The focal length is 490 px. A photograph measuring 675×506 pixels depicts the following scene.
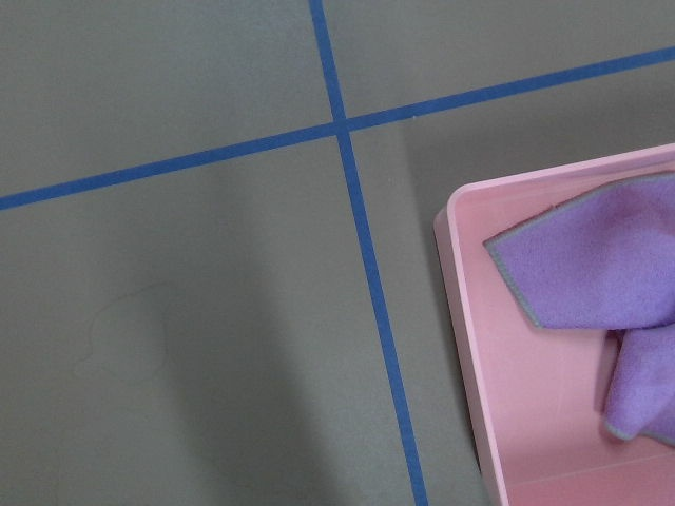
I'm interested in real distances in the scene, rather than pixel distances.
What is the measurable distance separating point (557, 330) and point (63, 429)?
0.399 metres

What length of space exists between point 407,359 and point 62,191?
0.303 m

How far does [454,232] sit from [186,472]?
28.6 cm

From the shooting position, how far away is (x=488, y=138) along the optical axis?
380mm

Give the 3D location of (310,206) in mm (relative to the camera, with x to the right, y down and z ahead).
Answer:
(-22, -36, 382)

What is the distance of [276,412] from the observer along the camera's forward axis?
38.6cm

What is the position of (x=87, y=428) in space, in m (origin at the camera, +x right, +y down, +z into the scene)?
(-0.201, 0.142, 0.389)

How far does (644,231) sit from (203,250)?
32.5cm

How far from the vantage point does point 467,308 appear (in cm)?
28.0

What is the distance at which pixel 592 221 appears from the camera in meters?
0.369

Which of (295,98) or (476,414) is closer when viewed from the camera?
(476,414)

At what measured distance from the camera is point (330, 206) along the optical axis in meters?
0.382

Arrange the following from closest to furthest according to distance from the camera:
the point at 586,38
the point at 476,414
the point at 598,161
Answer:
the point at 598,161
the point at 476,414
the point at 586,38

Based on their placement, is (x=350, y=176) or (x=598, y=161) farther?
(x=350, y=176)

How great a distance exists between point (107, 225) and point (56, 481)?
0.211m

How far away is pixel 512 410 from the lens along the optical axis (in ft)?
1.245

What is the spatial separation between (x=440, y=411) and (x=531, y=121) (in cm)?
23.8

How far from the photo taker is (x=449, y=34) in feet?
1.240

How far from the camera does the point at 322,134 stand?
15.01 inches

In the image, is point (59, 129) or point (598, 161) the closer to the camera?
point (598, 161)

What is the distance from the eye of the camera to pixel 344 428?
38.5 centimetres

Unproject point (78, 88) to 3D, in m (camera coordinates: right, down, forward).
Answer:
(-0.205, -0.129, 0.383)

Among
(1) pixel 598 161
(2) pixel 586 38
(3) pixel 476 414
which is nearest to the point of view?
(1) pixel 598 161
